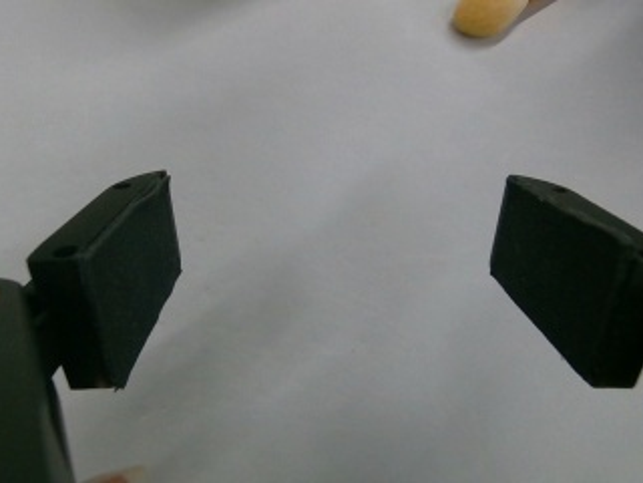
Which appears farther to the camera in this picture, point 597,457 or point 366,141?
point 366,141

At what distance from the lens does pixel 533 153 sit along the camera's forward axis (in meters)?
0.18

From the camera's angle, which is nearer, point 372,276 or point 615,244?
point 615,244

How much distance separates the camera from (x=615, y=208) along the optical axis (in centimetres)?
17.9

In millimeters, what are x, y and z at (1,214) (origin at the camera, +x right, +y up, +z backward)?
(-106, 9, -140)

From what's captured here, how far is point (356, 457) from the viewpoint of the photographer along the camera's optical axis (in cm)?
12.8

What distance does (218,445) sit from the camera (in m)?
0.12

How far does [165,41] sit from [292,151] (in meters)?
0.07

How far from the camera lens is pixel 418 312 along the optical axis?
5.86 inches

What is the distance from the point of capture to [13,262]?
135 millimetres

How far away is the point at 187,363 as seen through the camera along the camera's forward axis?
131 millimetres

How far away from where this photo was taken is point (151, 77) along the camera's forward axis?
0.17m

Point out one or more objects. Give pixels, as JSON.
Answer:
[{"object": "brush tuft", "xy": [487, 15]}]

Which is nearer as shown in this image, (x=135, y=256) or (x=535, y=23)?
(x=135, y=256)

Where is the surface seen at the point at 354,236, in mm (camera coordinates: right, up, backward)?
(12, 2, -157)

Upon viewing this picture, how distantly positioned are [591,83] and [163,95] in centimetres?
19.2

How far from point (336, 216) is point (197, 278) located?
53 mm

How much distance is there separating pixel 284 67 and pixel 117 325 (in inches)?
5.52
